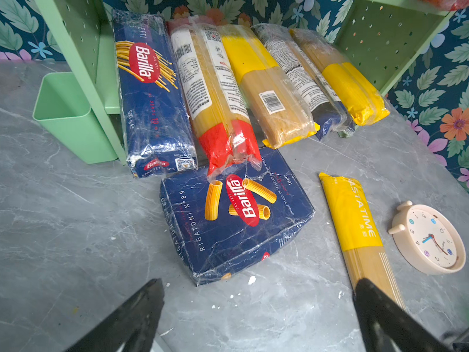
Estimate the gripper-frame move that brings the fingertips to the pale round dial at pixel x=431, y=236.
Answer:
Right: 33.8 cm, then down: 18.0 cm, then forward: 22.9 cm.
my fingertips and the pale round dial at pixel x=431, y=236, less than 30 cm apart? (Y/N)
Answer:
N.
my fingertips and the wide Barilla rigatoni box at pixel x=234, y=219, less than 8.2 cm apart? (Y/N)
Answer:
N.
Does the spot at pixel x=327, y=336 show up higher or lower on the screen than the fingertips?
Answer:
Lower.
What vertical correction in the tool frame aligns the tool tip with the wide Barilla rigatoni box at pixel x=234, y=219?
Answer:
Down: 8.6 cm.
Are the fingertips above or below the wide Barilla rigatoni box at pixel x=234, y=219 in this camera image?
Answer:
Below.
